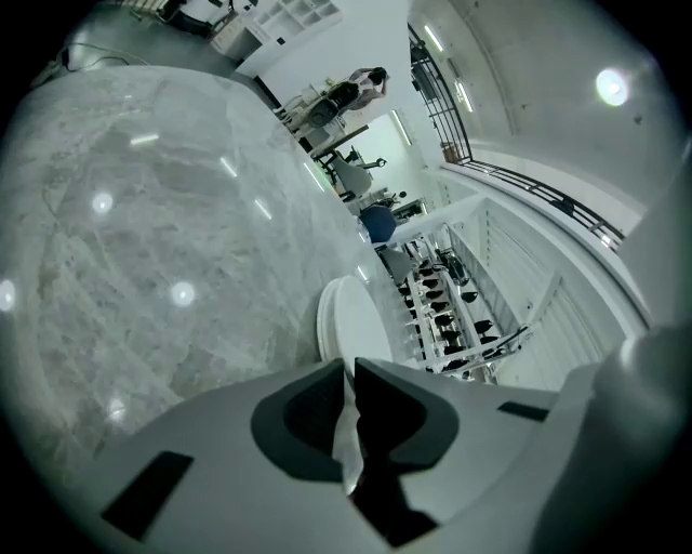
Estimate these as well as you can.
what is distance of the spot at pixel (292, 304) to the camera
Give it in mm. Approximately 130 mm.
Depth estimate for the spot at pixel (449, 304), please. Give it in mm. I'd estimate 1972 mm.
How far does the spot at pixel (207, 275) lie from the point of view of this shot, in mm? 75 mm, roughly.
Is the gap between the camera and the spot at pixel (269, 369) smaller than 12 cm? yes
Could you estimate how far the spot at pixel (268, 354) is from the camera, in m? I'd say 0.093 m.
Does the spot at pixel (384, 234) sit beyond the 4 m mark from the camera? no
